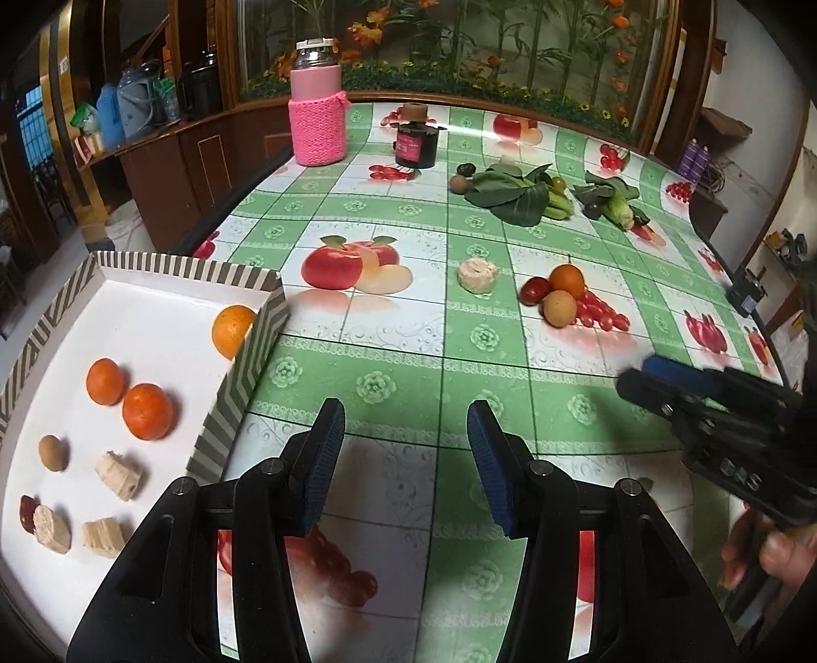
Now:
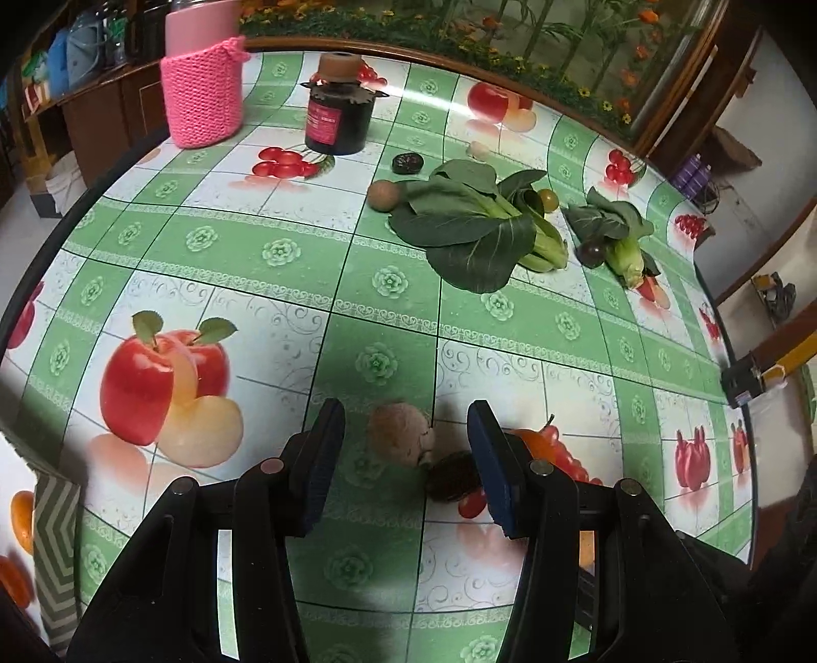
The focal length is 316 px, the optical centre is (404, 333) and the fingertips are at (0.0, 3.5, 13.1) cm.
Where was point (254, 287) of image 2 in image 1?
[400, 223]
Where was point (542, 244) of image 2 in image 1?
[554, 198]
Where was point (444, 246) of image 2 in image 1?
[499, 204]
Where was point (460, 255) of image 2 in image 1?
[509, 209]
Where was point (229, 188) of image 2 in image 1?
[359, 184]
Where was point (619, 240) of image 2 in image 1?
[610, 199]
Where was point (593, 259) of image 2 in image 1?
[594, 212]
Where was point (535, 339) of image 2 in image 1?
[562, 247]
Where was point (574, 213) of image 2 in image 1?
[578, 190]
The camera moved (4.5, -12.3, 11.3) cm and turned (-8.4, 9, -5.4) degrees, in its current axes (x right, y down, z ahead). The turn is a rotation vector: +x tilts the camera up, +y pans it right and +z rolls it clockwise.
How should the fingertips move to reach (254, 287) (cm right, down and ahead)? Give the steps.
Same point in image 1: (400, 223)
Lens distortion: small
Without the rotation = (400, 223) rotated by (8.4, -9, 5.4) degrees = (361, 164)
Parallax in y = 164 − 287 = -123 px
Pixels from centre = 164 − 333 = -169 px
Depth = (focal length × move down − pixels from centre × move ahead) ÷ parallax = (316 × (-12.3) − (-169) × 11.3) ÷ (-123) = (-3886.8 − (-1909.7)) ÷ (-123) = -1977.1 ÷ (-123) = 16.1 cm
Right of the camera ≈ -8.4 cm
Down from the camera ≈ -2.6 cm
From the fingertips = (right, down, depth) − fingertips = (-8.4, -2.6, 16.1) − (0.0, 3.5, 13.1) = (-8.4, -6.1, 3.0) cm
Would the fingertips close on that exact spot? no
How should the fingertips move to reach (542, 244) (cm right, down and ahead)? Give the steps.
Same point in image 1: (554, 198)
Lens distortion: too large to triangulate
Estimated depth ≈ 19.7 cm
Right of the camera ≈ 9.5 cm
Down from the camera ≈ -6.2 cm
From the fingertips = (right, down, depth) − fingertips = (9.5, -6.2, 19.7) − (0.0, 3.5, 13.1) = (9.5, -9.7, 6.6) cm
Would the fingertips close on that exact spot? no
